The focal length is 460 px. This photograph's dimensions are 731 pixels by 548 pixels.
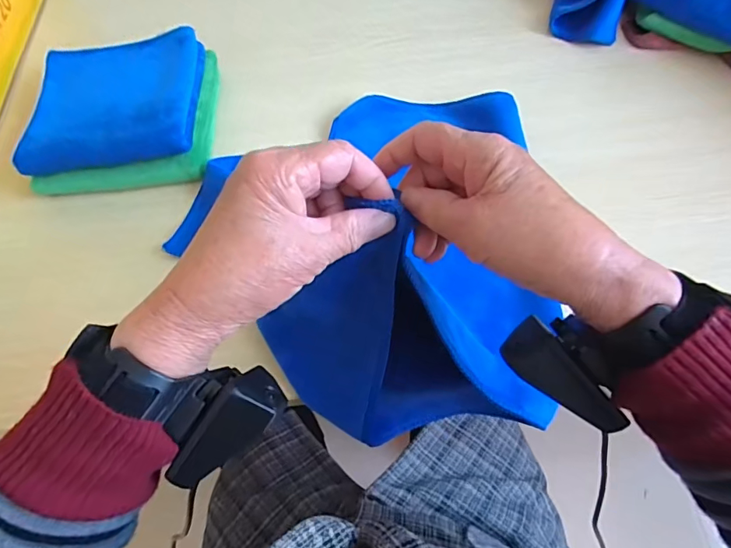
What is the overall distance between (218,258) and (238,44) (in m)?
0.479

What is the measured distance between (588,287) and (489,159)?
2.90 inches

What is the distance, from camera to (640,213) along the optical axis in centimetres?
44.2

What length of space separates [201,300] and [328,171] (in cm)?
8.5

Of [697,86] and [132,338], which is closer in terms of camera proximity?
[132,338]

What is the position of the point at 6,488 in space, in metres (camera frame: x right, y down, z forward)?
(-0.156, 0.093, 0.207)

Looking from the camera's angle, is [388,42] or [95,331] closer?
[95,331]

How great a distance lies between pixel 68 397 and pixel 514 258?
0.682 ft

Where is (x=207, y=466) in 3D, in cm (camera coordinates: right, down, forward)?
(-8.2, 10.0, 24.4)

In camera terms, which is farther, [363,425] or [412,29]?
[412,29]

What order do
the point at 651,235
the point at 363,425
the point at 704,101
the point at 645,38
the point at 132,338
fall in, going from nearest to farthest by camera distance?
the point at 132,338, the point at 363,425, the point at 651,235, the point at 704,101, the point at 645,38

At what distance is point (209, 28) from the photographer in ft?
2.032

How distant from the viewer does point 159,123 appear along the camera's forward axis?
0.451 m

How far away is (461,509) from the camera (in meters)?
0.444

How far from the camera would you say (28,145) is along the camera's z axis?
0.460 m

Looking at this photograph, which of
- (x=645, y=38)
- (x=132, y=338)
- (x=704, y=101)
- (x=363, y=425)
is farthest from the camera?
(x=645, y=38)

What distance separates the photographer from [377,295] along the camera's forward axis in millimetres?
293

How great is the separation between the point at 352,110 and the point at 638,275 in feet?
1.230

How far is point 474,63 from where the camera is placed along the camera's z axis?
52.5 cm

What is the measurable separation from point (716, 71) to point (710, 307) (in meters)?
0.475

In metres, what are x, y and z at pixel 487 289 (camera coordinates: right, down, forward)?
(0.105, 0.014, 0.392)

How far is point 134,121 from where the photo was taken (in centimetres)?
45.8

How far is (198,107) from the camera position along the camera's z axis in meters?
0.493
